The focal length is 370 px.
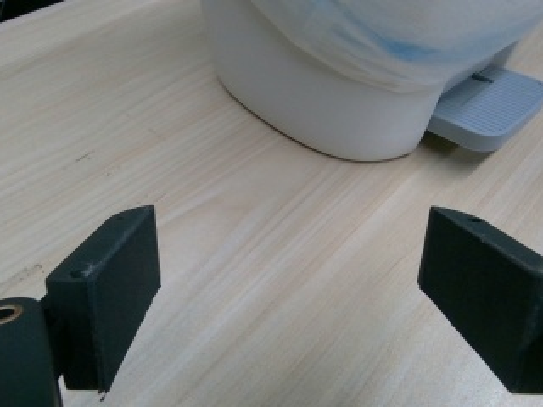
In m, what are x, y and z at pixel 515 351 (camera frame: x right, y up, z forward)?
(0.047, -0.029, 0.073)

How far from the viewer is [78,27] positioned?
1.142 feet

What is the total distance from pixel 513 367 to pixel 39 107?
308 millimetres

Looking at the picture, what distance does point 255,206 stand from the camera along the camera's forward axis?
19.9 cm

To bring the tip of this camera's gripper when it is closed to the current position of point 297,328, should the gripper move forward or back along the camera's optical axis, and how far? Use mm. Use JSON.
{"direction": "forward", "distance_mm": 42}

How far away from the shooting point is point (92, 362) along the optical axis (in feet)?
0.218

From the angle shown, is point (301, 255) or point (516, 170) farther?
point (516, 170)

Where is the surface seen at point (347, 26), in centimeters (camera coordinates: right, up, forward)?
(2.9, 6.9, 14.5)

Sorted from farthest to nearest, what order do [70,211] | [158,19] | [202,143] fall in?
1. [158,19]
2. [202,143]
3. [70,211]

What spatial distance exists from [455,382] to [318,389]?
52mm

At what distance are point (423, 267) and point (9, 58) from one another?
1.224ft

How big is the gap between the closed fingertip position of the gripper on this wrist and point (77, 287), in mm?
64

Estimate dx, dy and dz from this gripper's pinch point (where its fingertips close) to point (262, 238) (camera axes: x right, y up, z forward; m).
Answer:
(-0.010, -0.010, 0.072)

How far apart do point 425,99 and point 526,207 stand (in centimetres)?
8.0

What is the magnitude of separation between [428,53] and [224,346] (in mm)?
145

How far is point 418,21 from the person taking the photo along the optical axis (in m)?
0.135

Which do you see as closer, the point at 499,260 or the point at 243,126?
the point at 499,260

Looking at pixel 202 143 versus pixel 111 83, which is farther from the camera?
pixel 111 83

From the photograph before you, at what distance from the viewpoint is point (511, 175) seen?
0.689 feet

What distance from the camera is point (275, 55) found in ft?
0.628

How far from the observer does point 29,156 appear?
22.9 cm

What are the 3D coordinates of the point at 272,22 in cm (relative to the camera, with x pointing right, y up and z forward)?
(0.0, 8.7, 17.6)

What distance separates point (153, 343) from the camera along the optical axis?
0.501 feet

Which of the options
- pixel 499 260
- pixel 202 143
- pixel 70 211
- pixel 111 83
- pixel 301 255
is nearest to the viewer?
pixel 499 260

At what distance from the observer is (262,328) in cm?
15.6

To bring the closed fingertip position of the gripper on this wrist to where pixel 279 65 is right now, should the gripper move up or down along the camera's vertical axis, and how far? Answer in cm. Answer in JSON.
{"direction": "up", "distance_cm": 8.1}

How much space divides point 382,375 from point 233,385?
5.8 centimetres
